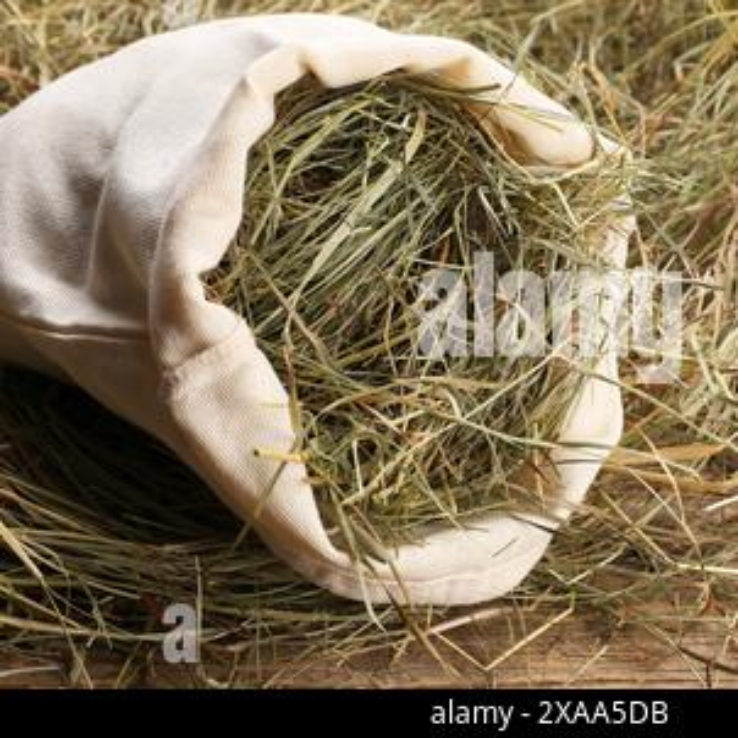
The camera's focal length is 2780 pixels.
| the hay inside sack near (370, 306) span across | 0.6 ft |
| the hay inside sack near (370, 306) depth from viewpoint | 4.0 ft |
